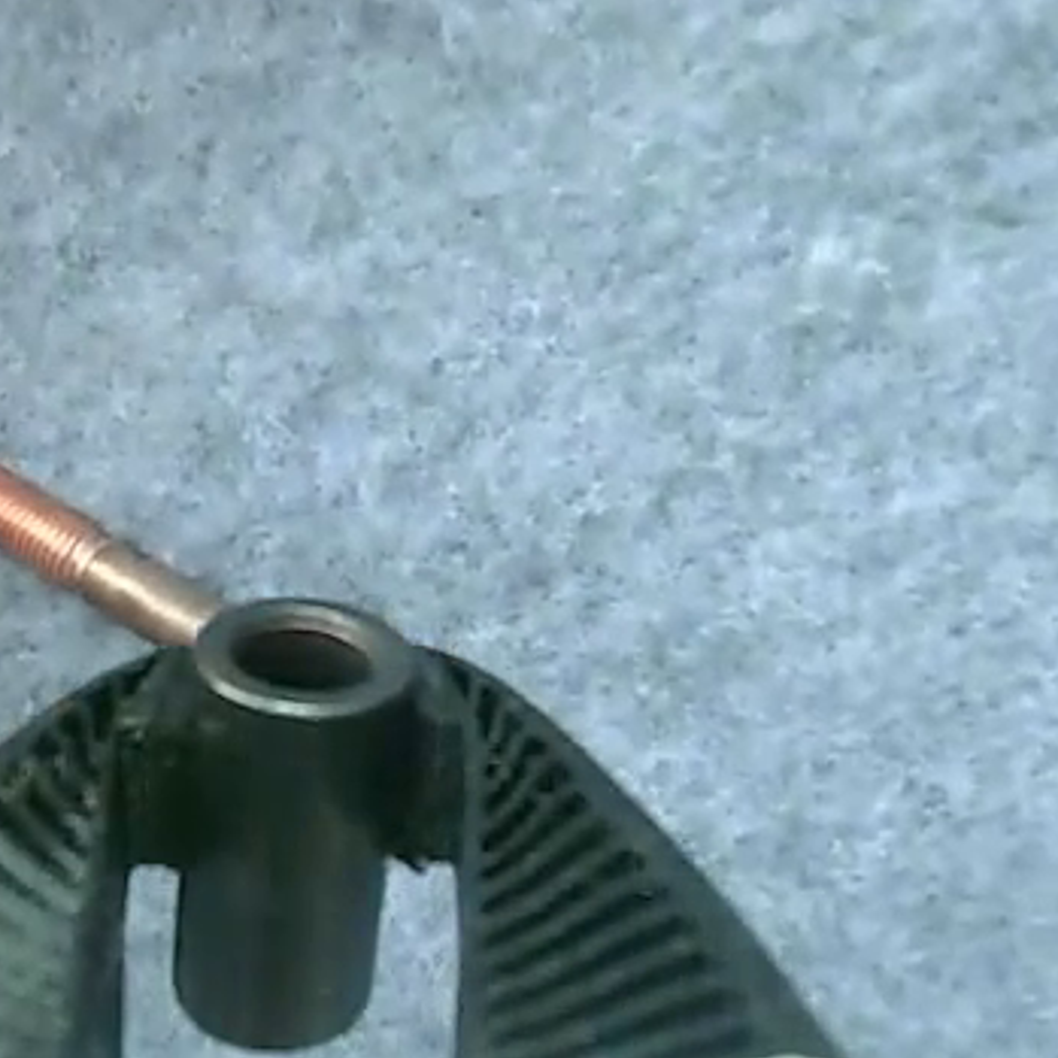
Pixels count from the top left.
- How long is the black cylindrical metal sleeve at (x=259, y=792) in actual size?
- around 0.039 meters
- Let's figure out how wide the black cylindrical metal sleeve at (x=259, y=792) is.
- around 0.016 meters
- Compute the depth of the black cylindrical metal sleeve at (x=259, y=792) in camera coordinates.
- around 0.109 meters
